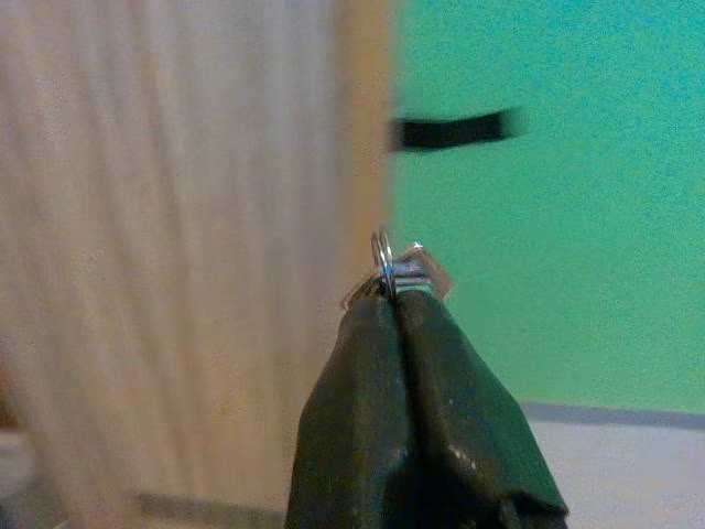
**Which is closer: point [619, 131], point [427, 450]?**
point [427, 450]

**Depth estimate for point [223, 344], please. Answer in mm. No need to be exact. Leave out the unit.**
552

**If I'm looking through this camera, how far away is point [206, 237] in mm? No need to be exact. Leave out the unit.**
489

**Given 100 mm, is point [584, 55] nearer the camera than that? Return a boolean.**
false

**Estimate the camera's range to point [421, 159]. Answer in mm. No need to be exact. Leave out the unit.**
274

